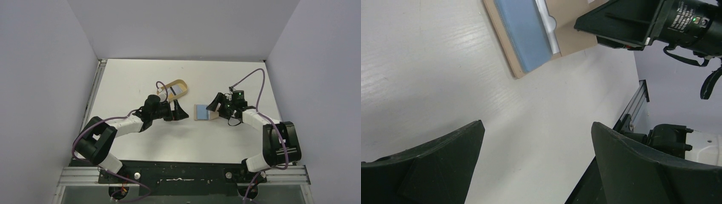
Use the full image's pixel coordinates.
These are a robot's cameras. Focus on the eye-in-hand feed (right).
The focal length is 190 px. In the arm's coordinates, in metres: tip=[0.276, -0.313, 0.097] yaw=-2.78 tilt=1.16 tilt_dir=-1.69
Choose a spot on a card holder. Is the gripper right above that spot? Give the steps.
Card holder: pixel (524, 38)
Going straight down, the gripper lands at: (483, 121)
Offset right in the picture ≈ 0.053 m
Offset up in the picture ≈ 0.112 m
Picture right, in the arm's axes = (cos(yaw), sin(yaw)) = (cos(-2.78), sin(-2.78)) = (-0.935, -0.354)
Picture up, in the arm's axes = (-sin(yaw), cos(yaw)) = (0.354, -0.935)
Move = offset right · picture right + offset up · picture up = 0.053 · (-0.935, -0.354) + 0.112 · (0.354, -0.935) = (-0.010, -0.123) m
Goal = tip + move = (0.276, -0.313) + (-0.010, -0.123) = (0.266, -0.436) m
Length of the move = √((-0.010)² + (-0.123)²) = 0.123 m
Lined up (within 0.02 m)? 0.123 ≥ 0.02, so no
